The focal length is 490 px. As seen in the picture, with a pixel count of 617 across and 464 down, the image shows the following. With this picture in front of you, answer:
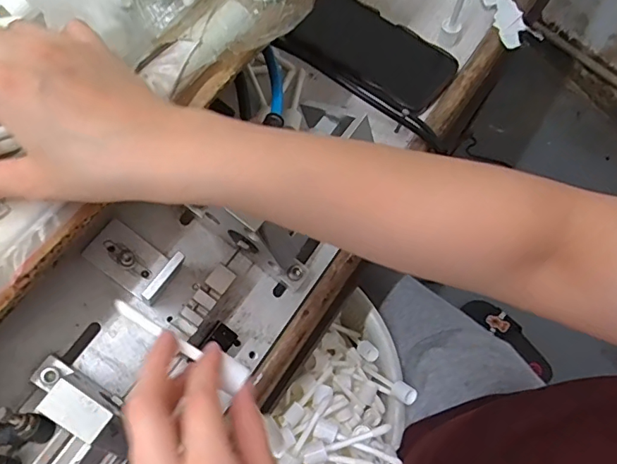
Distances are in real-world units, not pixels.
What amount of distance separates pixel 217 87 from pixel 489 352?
0.398m

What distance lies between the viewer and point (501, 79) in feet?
4.830

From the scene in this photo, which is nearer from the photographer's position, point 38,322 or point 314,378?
point 38,322

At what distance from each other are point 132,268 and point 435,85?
1.088ft

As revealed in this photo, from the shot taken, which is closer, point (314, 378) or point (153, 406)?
point (153, 406)

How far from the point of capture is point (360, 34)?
51.6 cm

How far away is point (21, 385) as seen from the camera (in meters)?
0.314

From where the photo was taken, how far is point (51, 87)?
216 millimetres

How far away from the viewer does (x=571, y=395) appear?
0.885 feet

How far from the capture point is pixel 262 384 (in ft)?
1.205

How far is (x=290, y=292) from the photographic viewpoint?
383 millimetres

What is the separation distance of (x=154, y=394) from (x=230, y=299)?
0.487ft

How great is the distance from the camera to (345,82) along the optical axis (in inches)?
17.90

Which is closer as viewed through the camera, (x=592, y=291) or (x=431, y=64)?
(x=592, y=291)

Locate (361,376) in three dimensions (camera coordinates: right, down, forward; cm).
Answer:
(6.0, 16.5, 55.4)

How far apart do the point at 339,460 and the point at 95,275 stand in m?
0.267

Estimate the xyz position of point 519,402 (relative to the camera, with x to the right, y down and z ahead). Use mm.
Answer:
(137, 111, 317)

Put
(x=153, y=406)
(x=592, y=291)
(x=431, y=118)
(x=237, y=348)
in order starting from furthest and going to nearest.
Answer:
(x=431, y=118), (x=237, y=348), (x=592, y=291), (x=153, y=406)

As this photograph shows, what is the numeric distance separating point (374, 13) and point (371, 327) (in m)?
0.342

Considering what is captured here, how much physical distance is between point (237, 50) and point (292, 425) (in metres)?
0.327

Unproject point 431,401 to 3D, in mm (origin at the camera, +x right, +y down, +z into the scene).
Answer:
(127, 174, 498)

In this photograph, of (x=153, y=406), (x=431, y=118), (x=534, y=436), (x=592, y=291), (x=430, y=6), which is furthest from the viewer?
(x=430, y=6)

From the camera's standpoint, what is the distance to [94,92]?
0.730 feet
